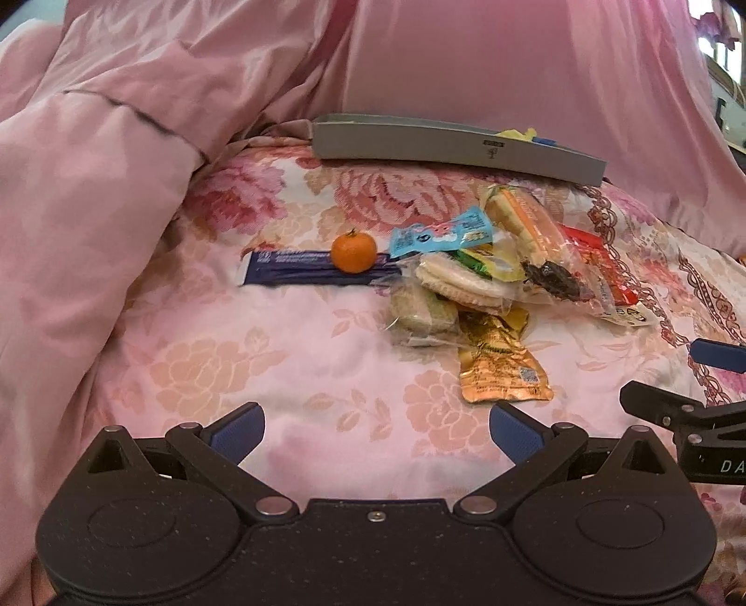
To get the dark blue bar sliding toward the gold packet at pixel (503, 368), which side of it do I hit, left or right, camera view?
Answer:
left
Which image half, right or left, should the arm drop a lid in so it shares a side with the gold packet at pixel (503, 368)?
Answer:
right
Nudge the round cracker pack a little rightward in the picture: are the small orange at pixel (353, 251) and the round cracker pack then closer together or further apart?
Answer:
further apart
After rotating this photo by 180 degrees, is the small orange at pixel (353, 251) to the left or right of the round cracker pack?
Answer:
right
